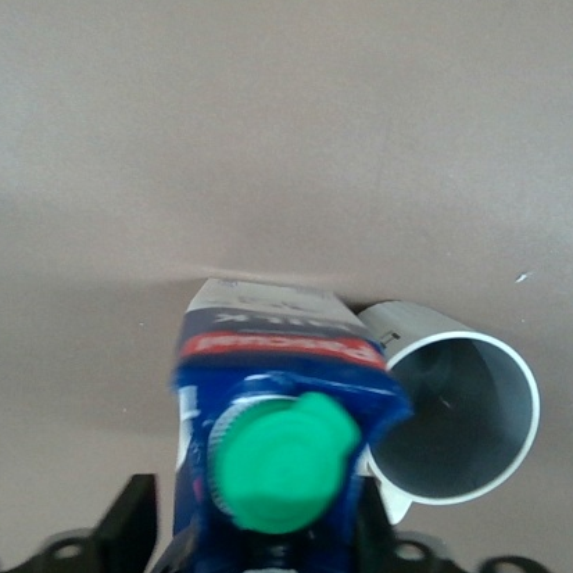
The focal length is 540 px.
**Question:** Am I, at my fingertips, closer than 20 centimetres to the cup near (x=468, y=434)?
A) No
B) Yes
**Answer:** B

